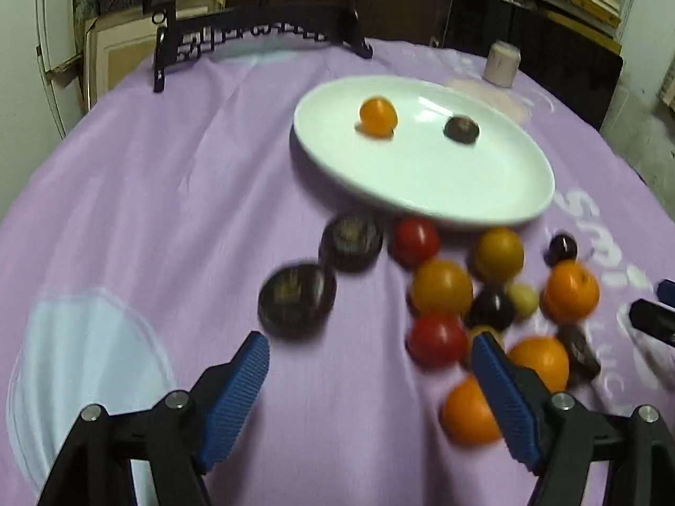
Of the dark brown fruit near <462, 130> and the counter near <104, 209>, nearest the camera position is the counter.
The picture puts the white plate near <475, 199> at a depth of 27.1 cm.
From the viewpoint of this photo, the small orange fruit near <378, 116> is 29.0 cm away.
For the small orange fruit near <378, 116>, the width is 3.9 cm.
